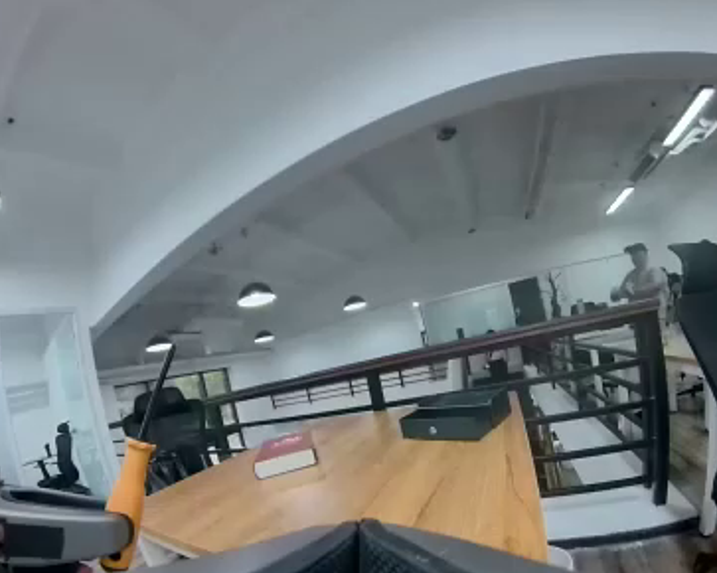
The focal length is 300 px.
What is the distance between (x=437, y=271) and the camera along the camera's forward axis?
6229mm

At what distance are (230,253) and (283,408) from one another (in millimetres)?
4631

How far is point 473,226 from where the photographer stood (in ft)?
19.62

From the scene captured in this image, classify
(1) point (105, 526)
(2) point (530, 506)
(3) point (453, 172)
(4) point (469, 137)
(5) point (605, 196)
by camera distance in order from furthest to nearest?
(5) point (605, 196) > (3) point (453, 172) > (4) point (469, 137) > (2) point (530, 506) > (1) point (105, 526)

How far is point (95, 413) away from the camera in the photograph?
246.4cm

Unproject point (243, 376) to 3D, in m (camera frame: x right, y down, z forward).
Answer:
(-2.671, 1.974, 6.437)

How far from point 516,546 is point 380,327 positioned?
6.04 meters

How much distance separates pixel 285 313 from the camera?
22.366 ft

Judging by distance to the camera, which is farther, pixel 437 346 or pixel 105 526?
pixel 437 346

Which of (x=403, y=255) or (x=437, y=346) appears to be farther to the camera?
(x=403, y=255)

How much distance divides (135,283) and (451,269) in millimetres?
5407

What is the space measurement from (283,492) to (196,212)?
2045mm

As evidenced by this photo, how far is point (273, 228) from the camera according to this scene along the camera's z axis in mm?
4417

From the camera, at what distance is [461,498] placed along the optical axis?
0.37 metres

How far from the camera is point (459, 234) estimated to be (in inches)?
241.90

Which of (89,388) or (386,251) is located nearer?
(89,388)

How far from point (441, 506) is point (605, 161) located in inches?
227.38

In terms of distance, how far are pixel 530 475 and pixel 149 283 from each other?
9.896 feet

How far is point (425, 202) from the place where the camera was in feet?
16.64

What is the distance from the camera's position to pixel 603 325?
3.336 feet

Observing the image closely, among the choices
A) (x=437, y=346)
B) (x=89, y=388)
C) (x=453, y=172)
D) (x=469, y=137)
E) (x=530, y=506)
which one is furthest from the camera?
(x=453, y=172)

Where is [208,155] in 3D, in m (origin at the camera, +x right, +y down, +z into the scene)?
(-1.061, -0.990, 2.080)

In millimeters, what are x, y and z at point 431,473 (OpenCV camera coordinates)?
(145, 356, 492)
